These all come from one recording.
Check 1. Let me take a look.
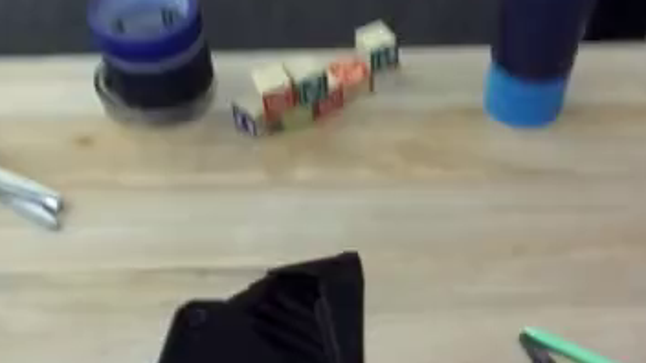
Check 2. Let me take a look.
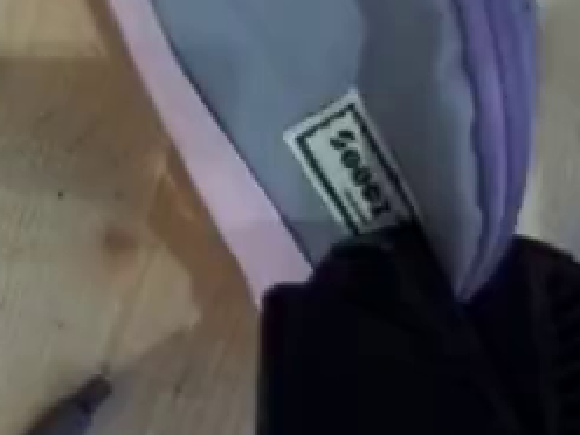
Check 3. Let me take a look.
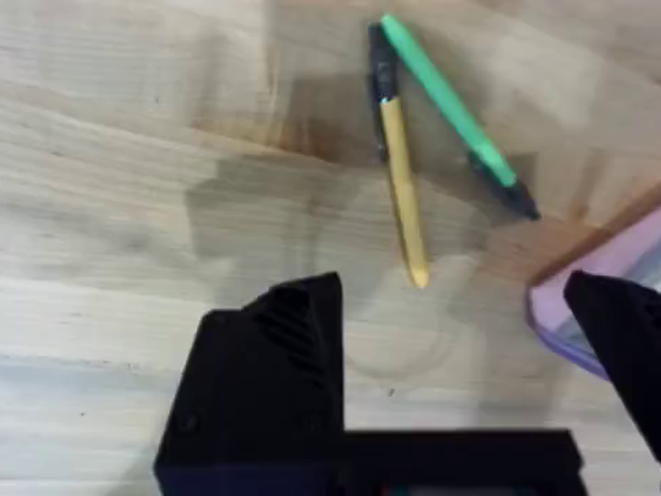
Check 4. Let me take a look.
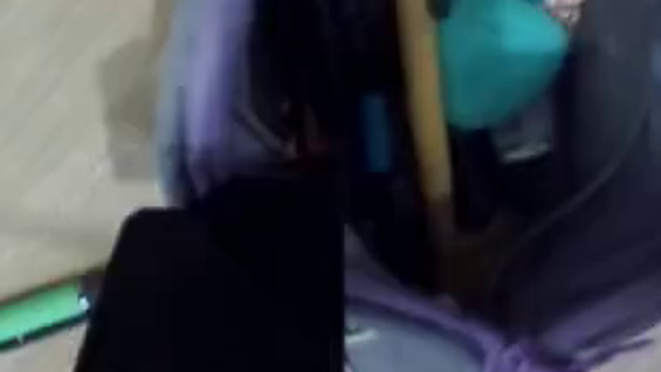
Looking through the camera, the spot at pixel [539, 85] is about 223 millimetres away.
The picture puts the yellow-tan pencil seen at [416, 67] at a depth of 214 millimetres.
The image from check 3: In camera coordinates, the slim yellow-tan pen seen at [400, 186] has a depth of 264 millimetres.
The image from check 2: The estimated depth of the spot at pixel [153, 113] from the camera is 240 millimetres.
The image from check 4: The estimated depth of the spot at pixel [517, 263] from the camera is 235 millimetres.
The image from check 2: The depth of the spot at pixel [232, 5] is 182 millimetres.
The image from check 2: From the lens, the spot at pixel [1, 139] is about 222 millimetres away.
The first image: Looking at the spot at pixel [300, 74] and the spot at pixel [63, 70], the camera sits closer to the spot at pixel [300, 74].
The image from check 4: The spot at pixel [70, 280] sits 260 millimetres from the camera.
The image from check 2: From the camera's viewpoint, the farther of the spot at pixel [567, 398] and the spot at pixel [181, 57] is the spot at pixel [181, 57].
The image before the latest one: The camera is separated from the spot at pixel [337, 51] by 232 millimetres.
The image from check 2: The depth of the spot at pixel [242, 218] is 214 millimetres.
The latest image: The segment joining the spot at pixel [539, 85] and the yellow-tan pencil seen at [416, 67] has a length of 38 millimetres.
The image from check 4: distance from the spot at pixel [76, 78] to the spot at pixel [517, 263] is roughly 142 millimetres
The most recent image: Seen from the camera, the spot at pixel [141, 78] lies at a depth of 238 millimetres.
